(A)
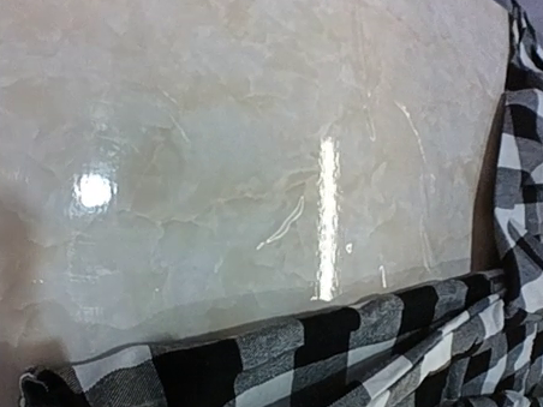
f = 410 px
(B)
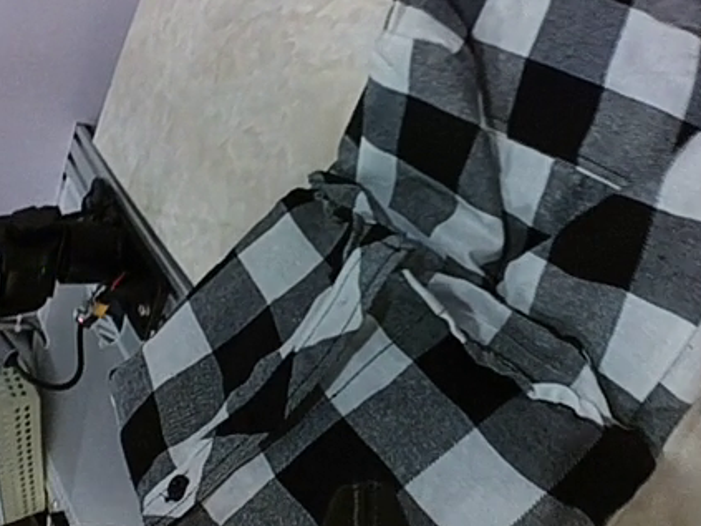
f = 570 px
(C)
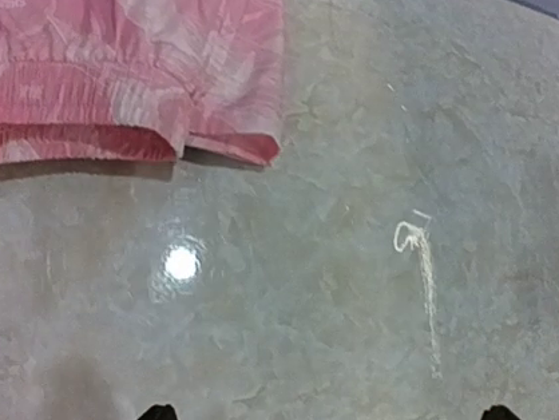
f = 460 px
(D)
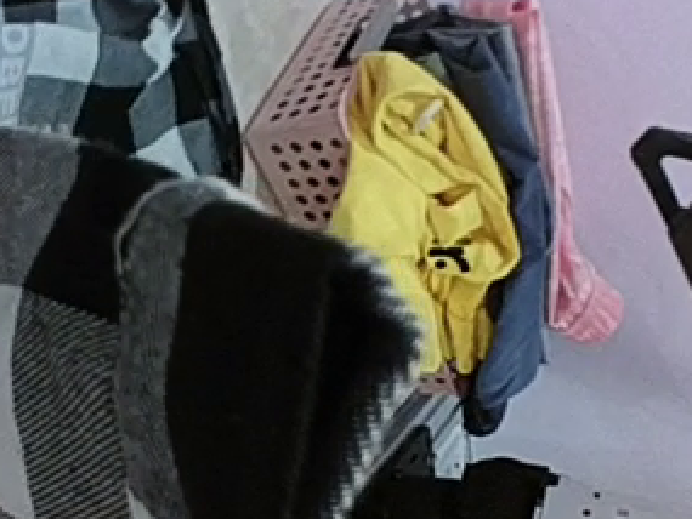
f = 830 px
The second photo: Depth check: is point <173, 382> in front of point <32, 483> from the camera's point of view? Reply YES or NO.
YES.
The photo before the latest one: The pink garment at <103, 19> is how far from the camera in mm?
267 mm, roughly.
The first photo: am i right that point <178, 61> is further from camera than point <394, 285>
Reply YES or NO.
NO.
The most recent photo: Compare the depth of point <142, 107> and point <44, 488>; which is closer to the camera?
Point <44, 488> is closest.
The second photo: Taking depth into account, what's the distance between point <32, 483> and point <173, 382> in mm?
I get 679 mm.
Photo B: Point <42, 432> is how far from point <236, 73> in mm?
roughly 645 mm
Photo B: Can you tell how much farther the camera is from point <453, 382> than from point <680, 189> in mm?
Just about 40 mm.
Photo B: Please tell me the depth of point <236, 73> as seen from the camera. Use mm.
Roughly 417 mm from the viewpoint.
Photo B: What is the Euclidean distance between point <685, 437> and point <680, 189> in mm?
About 106 mm.
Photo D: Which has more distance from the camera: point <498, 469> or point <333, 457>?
Point <498, 469> sits farther back.
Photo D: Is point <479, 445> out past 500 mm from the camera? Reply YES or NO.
YES.
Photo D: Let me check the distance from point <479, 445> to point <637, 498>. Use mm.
It comes to 304 mm.
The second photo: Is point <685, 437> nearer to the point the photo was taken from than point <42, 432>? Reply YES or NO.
YES.
